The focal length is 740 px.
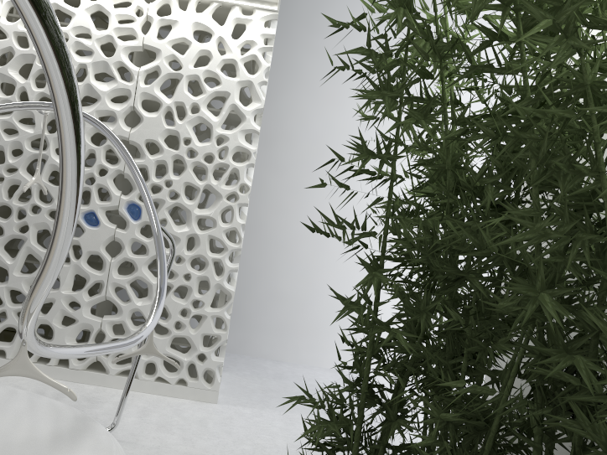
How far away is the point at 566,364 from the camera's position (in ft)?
6.99

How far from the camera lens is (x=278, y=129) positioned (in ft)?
26.6

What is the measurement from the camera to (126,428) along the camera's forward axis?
15.8ft

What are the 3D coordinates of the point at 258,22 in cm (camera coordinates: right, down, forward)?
(-35, -159, 582)

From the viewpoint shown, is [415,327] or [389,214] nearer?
[389,214]

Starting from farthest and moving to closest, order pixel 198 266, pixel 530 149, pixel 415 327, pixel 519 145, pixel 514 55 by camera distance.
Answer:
pixel 198 266 → pixel 415 327 → pixel 514 55 → pixel 519 145 → pixel 530 149

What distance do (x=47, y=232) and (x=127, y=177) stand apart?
4.95ft

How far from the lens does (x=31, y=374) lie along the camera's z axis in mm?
2556

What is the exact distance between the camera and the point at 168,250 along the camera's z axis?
19.1 ft

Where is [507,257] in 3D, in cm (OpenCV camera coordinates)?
(71, 11, 264)

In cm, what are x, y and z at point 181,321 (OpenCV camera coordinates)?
(-96, 74, 580)

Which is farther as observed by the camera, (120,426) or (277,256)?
(277,256)

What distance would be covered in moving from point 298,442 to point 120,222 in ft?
8.39

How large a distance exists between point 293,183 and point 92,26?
3029 millimetres

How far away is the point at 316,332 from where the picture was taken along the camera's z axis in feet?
26.8

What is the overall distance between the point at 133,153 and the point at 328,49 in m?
2.66

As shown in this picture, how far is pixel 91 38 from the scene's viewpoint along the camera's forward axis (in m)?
5.76

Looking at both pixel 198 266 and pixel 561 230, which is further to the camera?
pixel 198 266

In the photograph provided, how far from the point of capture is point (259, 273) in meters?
8.11

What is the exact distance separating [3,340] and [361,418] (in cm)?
428

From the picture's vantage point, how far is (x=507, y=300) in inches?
90.8

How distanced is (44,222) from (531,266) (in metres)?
4.30

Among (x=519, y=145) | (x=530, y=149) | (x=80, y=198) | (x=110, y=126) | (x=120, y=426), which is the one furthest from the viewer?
(x=110, y=126)
